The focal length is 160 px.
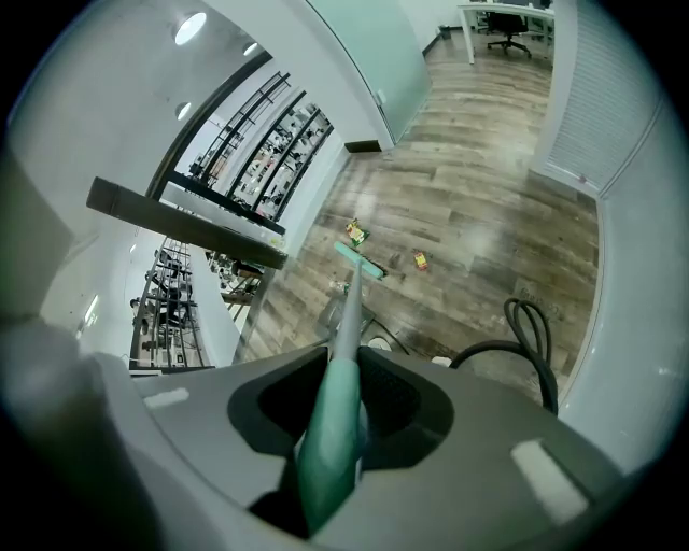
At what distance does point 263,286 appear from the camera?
1.352 meters

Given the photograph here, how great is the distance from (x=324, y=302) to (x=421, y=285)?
0.558m

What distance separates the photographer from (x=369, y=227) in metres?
0.936

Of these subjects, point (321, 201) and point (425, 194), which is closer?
point (425, 194)

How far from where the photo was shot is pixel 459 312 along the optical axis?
1.983 feet

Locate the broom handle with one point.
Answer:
(345, 318)

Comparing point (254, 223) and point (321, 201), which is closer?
point (254, 223)

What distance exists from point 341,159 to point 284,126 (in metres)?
7.292

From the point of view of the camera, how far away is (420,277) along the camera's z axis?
727 mm

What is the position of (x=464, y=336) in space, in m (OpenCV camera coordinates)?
(0.504, 0.276, 0.569)

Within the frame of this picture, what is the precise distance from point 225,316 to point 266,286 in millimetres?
1731

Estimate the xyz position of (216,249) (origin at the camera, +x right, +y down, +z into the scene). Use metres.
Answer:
(-0.767, -0.131, 0.830)

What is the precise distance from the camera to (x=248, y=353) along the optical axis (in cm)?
127.7

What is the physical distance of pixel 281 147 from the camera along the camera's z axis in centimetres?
549.3

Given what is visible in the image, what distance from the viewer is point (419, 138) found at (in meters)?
0.901

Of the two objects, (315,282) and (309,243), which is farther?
(309,243)

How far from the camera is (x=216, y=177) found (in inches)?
183.62

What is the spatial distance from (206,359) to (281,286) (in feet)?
6.010
